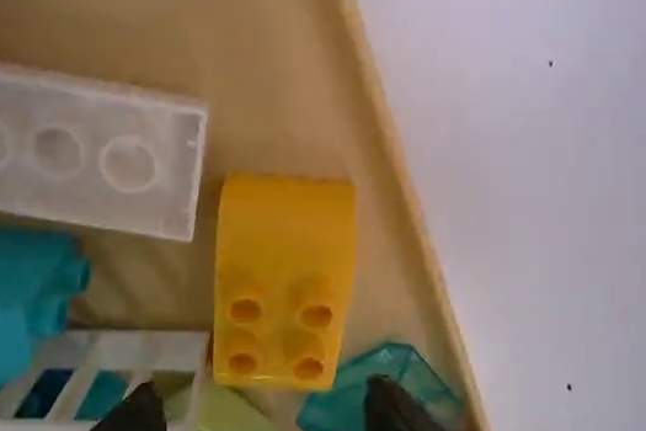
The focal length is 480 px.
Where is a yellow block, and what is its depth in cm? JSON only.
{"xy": [287, 230], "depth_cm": 10.9}
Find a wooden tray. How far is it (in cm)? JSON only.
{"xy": [238, 19], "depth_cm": 10.3}
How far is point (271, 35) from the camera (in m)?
0.10
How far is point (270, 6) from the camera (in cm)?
10.2
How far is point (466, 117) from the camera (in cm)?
11.6
